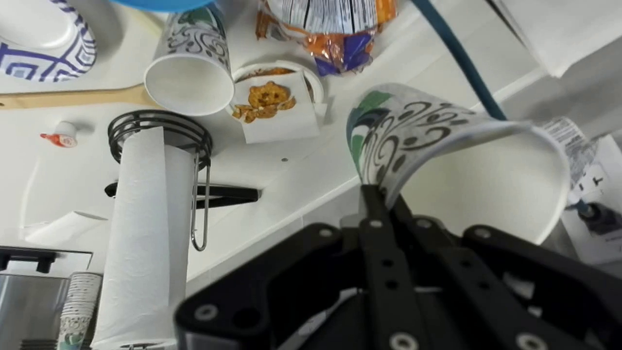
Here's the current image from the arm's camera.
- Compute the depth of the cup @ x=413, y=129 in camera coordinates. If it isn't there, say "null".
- 6.3 inches
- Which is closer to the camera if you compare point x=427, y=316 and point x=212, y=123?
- Point x=427, y=316
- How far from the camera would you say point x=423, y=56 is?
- 20.2 inches
